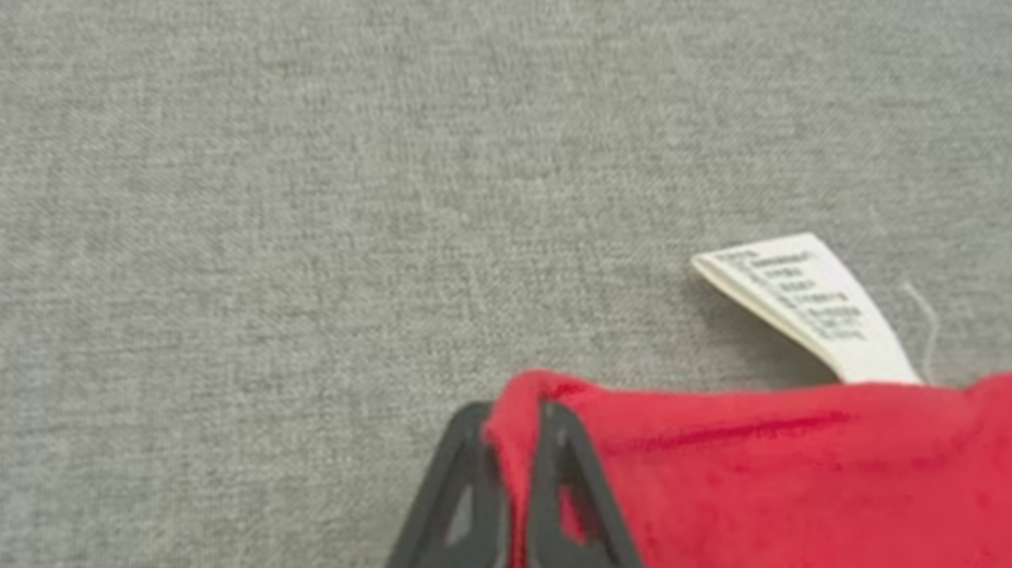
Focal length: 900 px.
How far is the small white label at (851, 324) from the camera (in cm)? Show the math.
Real size ≈ 3.0 cm
Edge pixels: (744, 246), (915, 371)
Size in pixels = sqrt((915 - 744)^2 + (371 - 246)^2) = 212 px
Depth = focal length * real size / size in pixels = 900 * 3.0 / 212 = 12.7 cm
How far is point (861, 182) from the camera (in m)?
0.149
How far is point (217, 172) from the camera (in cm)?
14.2
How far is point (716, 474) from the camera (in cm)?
12.1
